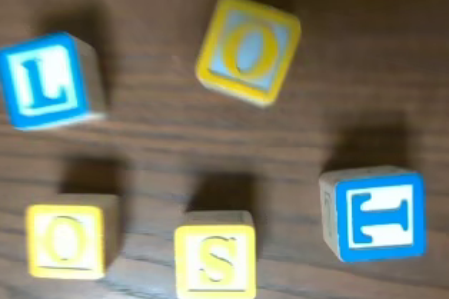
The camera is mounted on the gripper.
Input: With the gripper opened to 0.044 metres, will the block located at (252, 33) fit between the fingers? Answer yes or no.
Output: yes
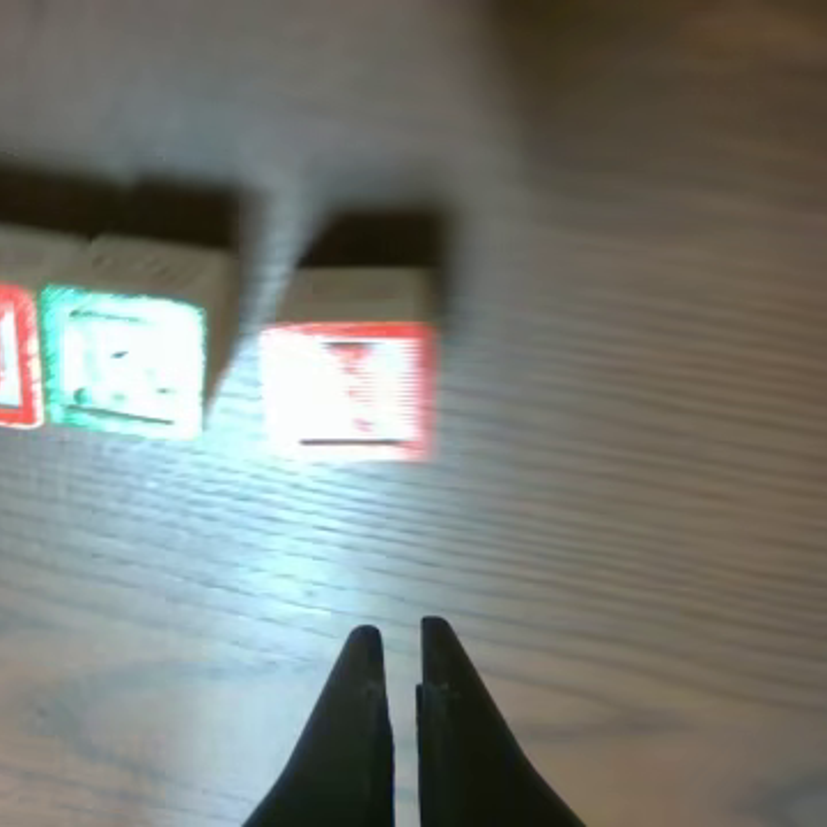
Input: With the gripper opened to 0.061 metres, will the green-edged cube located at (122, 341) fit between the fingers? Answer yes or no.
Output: yes
